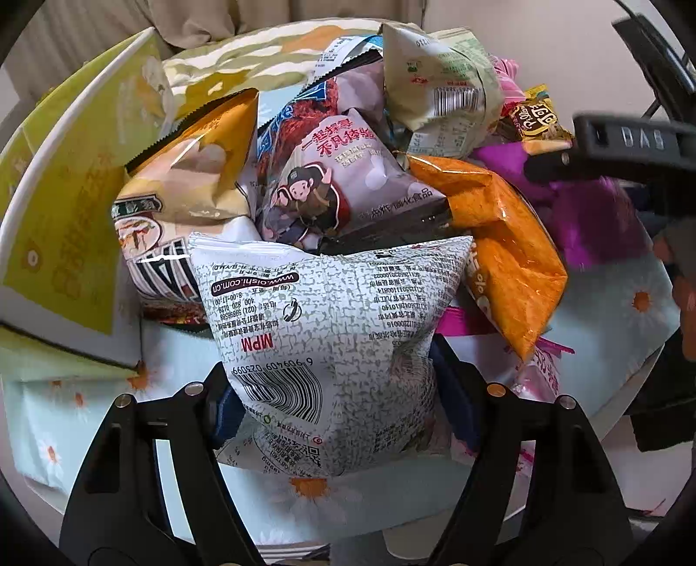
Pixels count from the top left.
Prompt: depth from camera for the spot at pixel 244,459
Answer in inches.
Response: ~3.1 inches

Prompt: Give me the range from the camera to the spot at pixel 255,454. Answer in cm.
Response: ~7.9 centimetres

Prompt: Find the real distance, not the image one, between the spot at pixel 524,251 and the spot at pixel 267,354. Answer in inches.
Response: ~3.9 inches

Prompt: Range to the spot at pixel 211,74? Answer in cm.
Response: ~59.7 centimetres

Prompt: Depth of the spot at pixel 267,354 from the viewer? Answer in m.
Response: ~0.067 metres

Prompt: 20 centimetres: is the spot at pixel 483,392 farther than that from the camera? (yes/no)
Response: no

